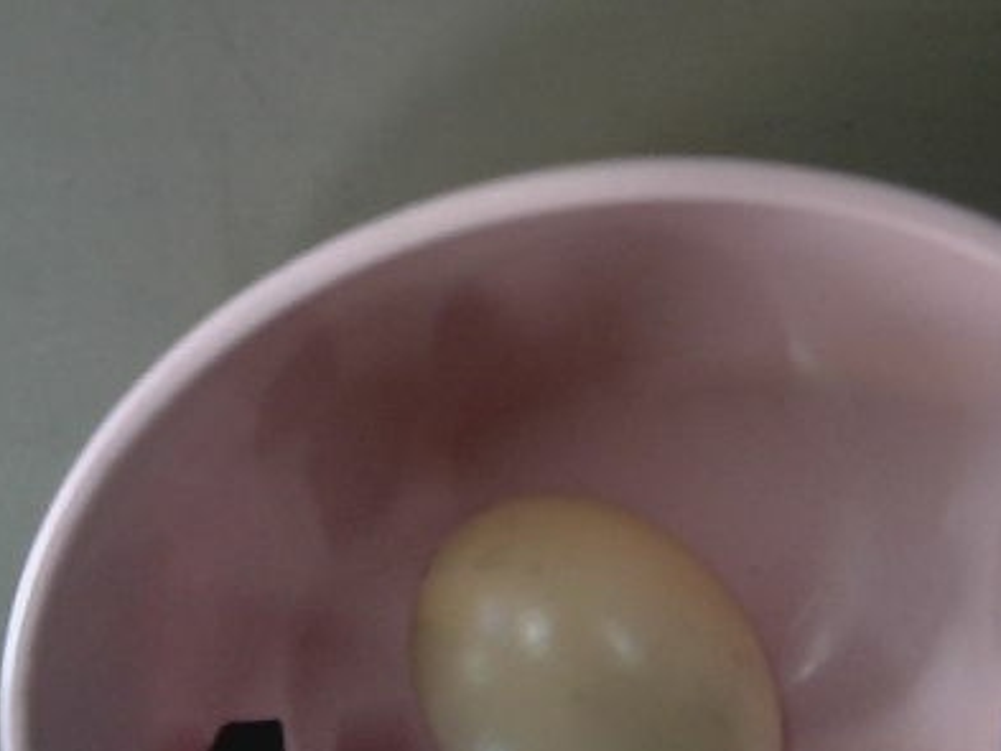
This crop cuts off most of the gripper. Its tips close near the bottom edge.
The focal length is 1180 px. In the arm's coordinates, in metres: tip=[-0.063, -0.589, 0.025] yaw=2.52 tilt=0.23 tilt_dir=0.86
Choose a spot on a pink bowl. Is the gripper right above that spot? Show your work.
Pink bowl: at (979, 500)
Spot straight below the gripper: (638, 747)
Offset right in the image ≈ 0.041 m
Offset up in the image ≈ 0.038 m
Image right, in the arm's axes = (cos(yaw), sin(yaw)) = (cos(2.52), sin(2.52)) = (-0.813, 0.582)
Image up, in the arm's axes = (-sin(yaw), cos(yaw)) = (-0.582, -0.813)
Move = offset right × image right + offset up × image up = 0.041 × (-0.813, 0.582) + 0.038 × (-0.582, -0.813) = (-0.055, -0.007) m
Goal = tip + move = (-0.063, -0.589) + (-0.055, -0.007) = (-0.118, -0.596) m
Length of the move = √((-0.055)² + (-0.007)²) = 0.055 m
Lined up (within 0.02 m)? 0.055 ≥ 0.02, so no
